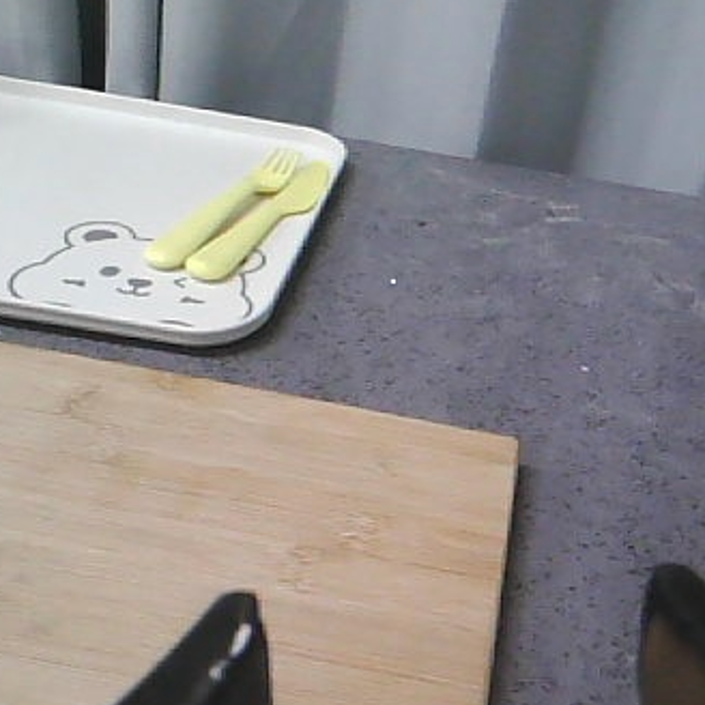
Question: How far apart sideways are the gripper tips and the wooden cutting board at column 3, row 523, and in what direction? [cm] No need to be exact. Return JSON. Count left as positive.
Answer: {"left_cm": 15}

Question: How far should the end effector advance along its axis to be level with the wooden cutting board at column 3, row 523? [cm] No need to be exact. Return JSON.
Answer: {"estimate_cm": 22}

